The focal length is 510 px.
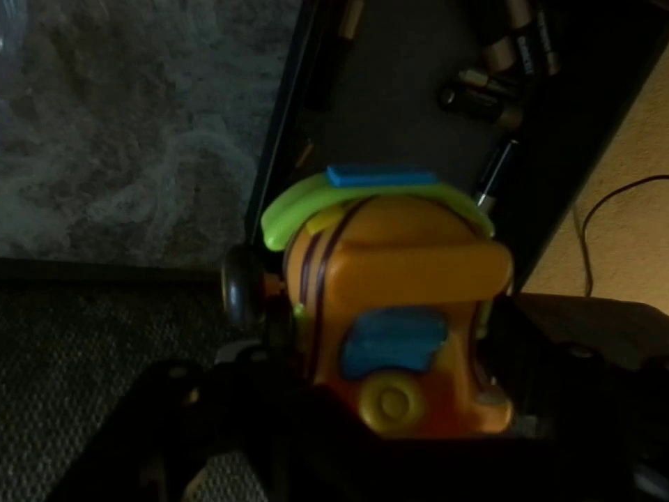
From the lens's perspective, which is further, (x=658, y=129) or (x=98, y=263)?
(x=658, y=129)

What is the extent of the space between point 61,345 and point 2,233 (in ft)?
0.207

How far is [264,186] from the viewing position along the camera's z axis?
21.1 cm

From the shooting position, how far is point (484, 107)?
0.870 feet

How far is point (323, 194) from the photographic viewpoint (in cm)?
15.0

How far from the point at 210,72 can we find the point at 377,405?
0.156 metres

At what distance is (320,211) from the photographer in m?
0.150

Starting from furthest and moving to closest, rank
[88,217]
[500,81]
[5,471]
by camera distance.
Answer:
[500,81], [88,217], [5,471]

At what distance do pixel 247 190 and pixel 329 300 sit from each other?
131 millimetres

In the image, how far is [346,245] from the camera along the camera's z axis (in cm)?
14.0

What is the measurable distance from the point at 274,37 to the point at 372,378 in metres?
0.153

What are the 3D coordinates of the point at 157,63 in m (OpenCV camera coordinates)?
(-0.073, -0.078, 0.208)

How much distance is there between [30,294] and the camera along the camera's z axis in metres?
0.221

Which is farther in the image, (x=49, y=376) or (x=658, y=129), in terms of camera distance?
(x=658, y=129)

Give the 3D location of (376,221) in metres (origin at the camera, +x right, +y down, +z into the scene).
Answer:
(0.012, -0.008, 0.145)

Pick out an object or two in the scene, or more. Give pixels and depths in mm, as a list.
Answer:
- black box [403, 114]: 265 mm
- orange car [403, 275]: 141 mm

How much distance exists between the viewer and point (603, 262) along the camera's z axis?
1.395 metres

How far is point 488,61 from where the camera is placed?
25.5 centimetres
